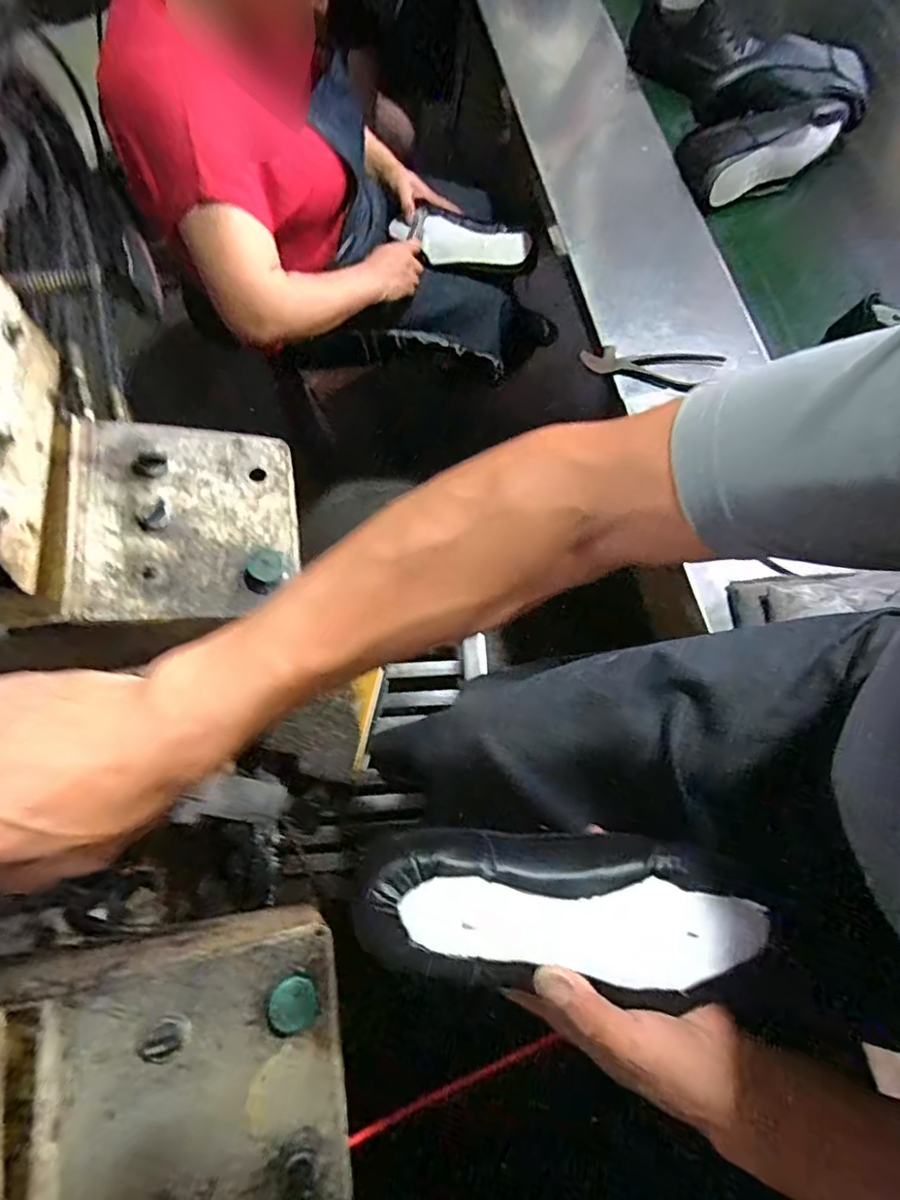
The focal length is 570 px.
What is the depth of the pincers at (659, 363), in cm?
81.4
